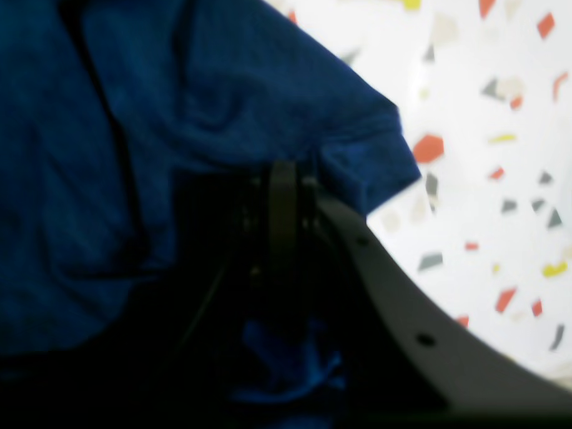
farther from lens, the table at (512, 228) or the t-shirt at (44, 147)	table
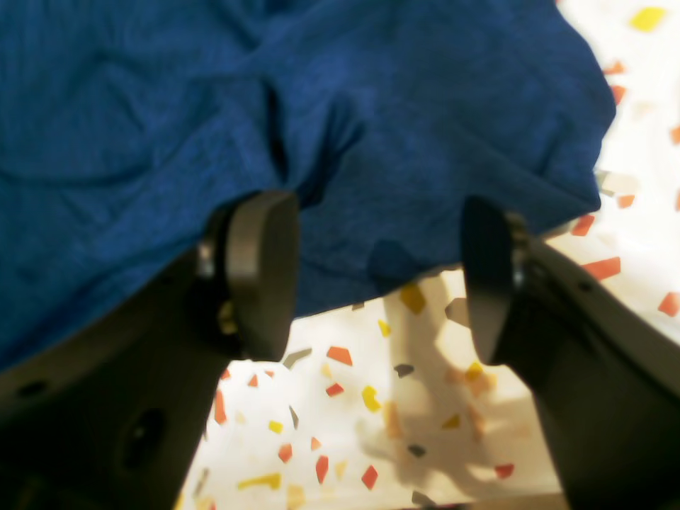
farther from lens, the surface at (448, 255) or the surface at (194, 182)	surface at (194, 182)
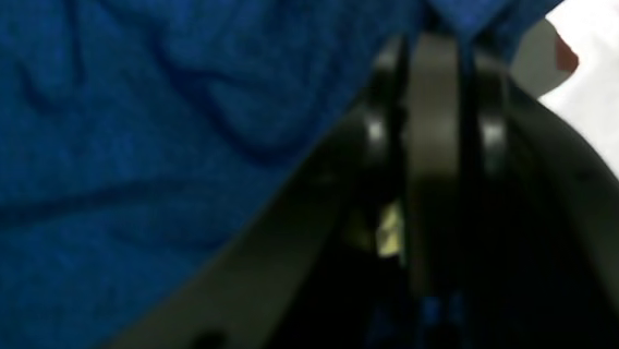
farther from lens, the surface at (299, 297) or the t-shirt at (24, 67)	t-shirt at (24, 67)
